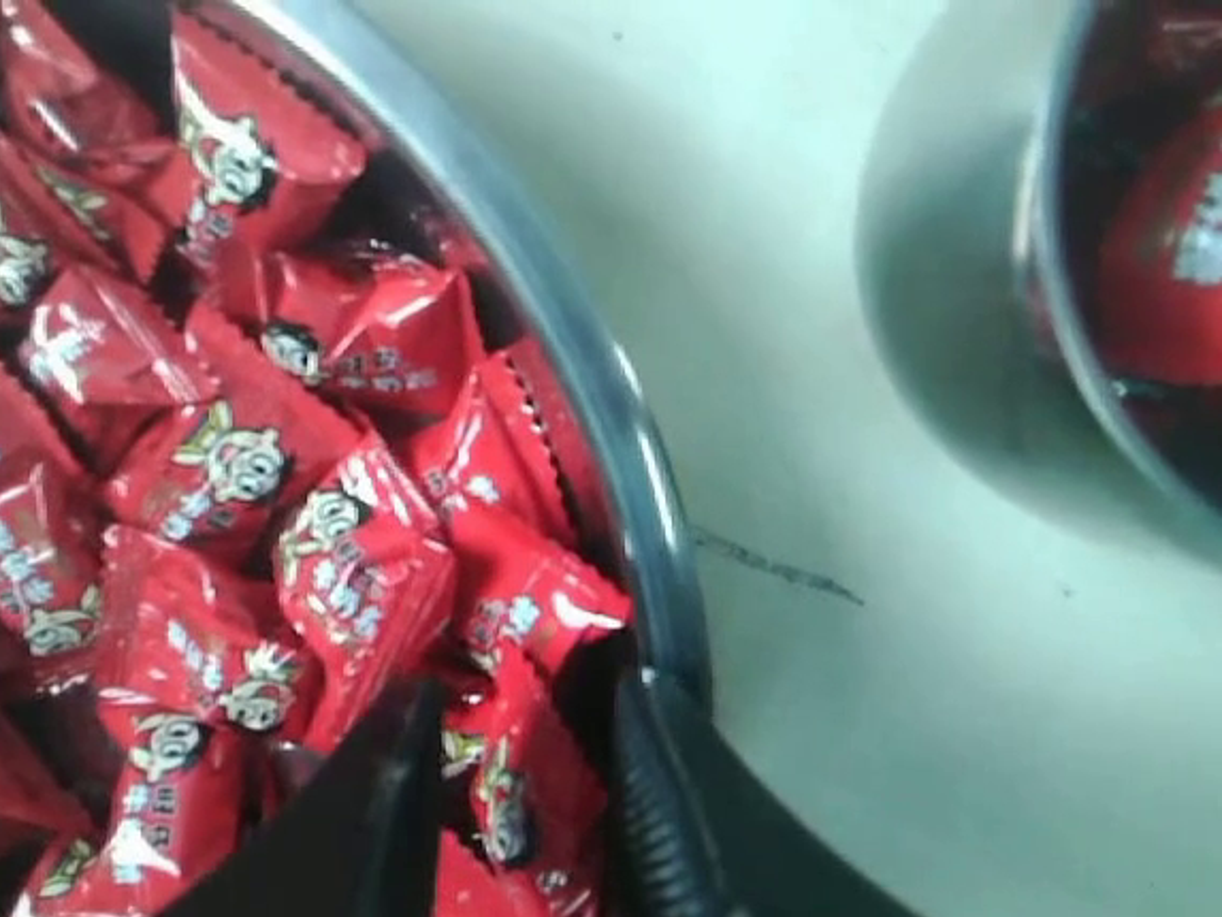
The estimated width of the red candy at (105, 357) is 2.0 cm.
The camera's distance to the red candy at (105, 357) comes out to 15.2 cm.
